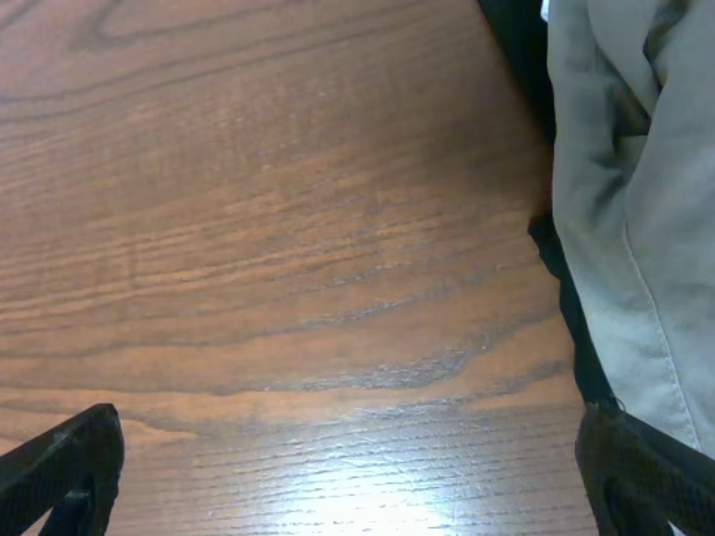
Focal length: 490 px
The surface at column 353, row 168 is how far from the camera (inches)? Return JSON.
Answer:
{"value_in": 9.5}
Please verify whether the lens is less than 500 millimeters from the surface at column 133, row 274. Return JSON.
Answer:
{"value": true}
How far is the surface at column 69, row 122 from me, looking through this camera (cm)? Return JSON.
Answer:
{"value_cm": 29.0}
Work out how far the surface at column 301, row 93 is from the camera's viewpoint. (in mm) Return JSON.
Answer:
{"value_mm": 253}
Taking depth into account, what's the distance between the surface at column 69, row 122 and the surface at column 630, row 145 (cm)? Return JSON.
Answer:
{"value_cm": 30.1}
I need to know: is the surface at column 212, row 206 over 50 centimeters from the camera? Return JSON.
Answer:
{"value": false}
